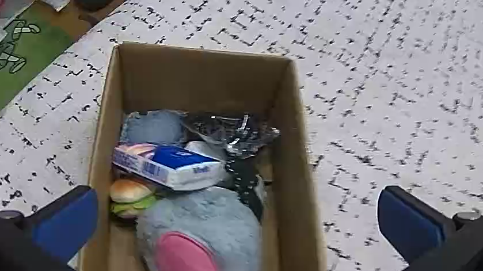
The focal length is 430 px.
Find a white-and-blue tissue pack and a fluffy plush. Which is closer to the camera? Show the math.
White-and-blue tissue pack: pixel (167, 165), depth ≈ 29.9 cm
Fluffy plush: pixel (198, 239), depth ≈ 27.0 cm
Comparison: 27.0 < 29.9
Answer: fluffy plush
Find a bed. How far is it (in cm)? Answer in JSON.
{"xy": [417, 48], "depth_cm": 55.2}
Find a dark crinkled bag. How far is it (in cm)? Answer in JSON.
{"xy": [233, 131], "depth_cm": 36.1}
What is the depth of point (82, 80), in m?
0.417
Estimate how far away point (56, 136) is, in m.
0.371
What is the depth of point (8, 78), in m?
0.928
